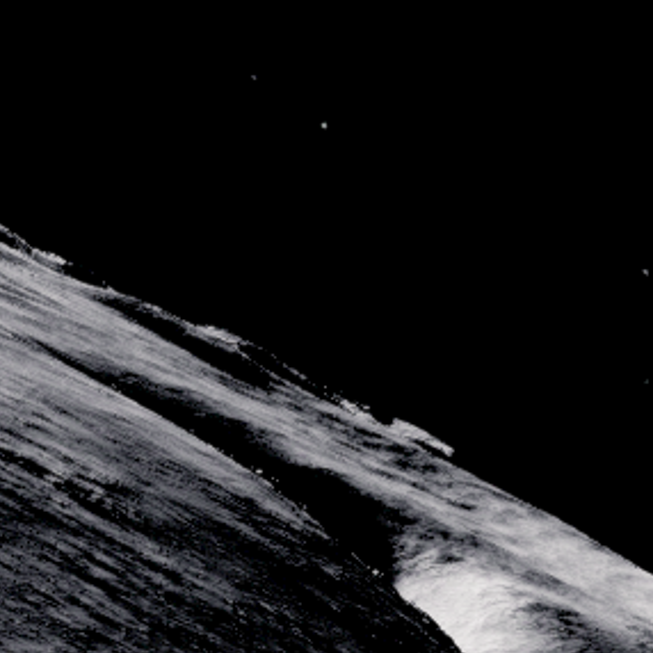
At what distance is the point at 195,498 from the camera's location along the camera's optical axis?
2518cm

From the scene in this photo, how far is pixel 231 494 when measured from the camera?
29.1 meters

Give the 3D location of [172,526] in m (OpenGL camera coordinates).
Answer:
(-4.44, -5.95, -20.97)

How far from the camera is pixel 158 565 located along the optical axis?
57.4ft

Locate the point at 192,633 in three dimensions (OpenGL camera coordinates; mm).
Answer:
(-2840, -6605, -14895)

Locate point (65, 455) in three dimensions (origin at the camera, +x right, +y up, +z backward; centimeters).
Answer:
(-744, -391, -2138)

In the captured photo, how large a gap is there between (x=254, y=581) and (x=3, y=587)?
10.0 m

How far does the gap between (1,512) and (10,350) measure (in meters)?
20.6

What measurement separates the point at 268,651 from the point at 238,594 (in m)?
2.59

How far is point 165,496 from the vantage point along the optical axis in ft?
76.4

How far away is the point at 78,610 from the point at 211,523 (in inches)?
428

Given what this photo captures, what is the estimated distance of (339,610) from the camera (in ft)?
77.3

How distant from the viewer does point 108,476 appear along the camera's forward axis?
2191 centimetres

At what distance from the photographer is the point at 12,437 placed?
66.3 feet

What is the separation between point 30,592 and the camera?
40.6 ft

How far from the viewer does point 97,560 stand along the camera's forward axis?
15.5m
